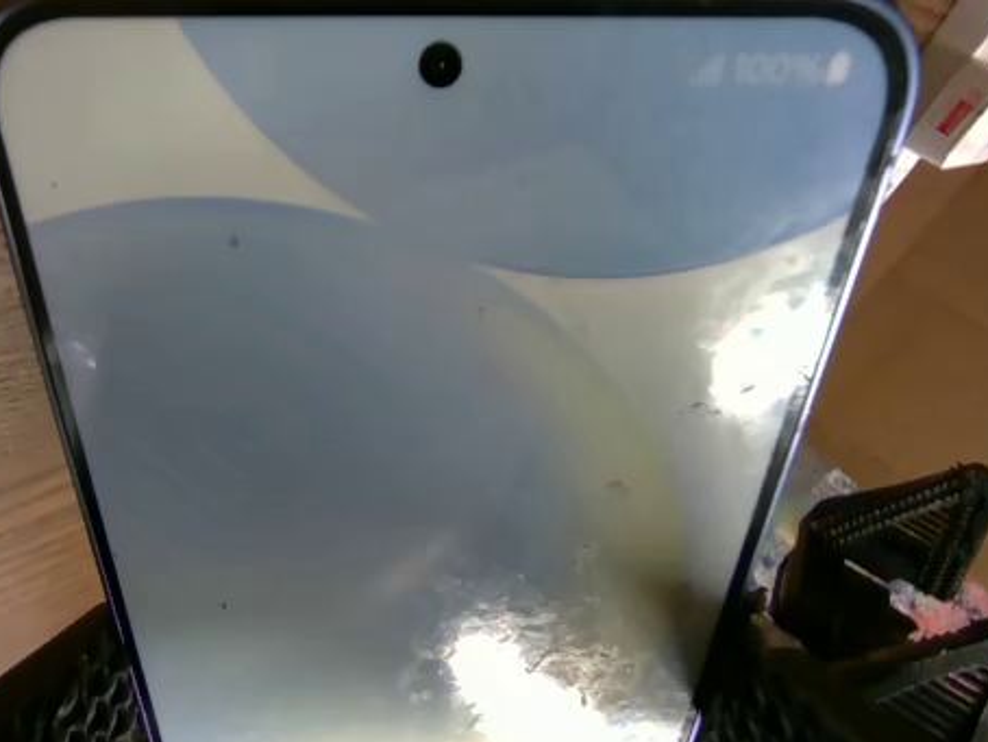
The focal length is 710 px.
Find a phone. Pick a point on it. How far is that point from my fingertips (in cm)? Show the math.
Where the fingertips would meet: at (386, 643), depth: about 9.5 cm
Phone: at (436, 414), depth: about 7.3 cm
Forward = object depth - fingertip depth = 7.3 - 9.5 = -2.2 cm
Right of the fingertips: about 0.5 cm
Down from the fingertips: about -3.2 cm
Total distance = sqrt(forward^2 + right^2 + down^2) = sqrt((-2.2)^2 + 0.5^2 + (-3.2)^2) = 3.9 cm
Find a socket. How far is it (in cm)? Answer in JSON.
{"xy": [980, 90], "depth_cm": 36.0}
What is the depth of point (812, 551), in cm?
33.4
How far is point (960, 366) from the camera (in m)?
0.72
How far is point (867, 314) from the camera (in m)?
0.77
